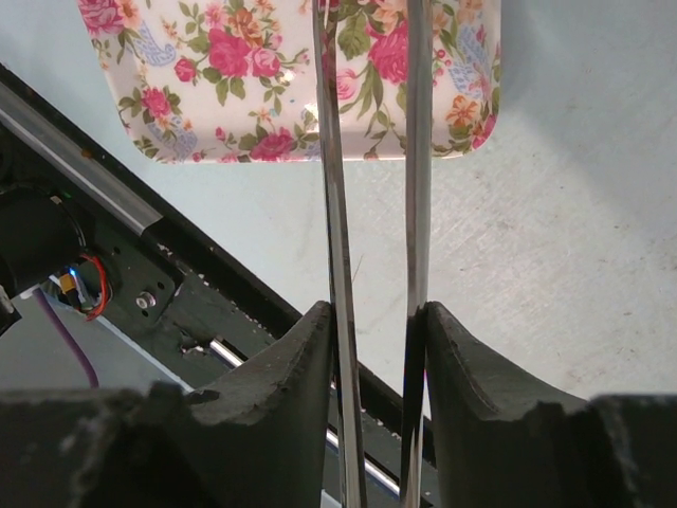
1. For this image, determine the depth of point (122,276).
~361 millimetres.
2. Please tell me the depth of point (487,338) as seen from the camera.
~274 millimetres.
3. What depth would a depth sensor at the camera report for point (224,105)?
~260 millimetres.
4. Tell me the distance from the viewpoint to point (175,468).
~39 millimetres.
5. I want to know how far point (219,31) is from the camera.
~239 millimetres.
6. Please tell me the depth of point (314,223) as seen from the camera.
~281 millimetres.
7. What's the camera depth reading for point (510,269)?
~246 millimetres.
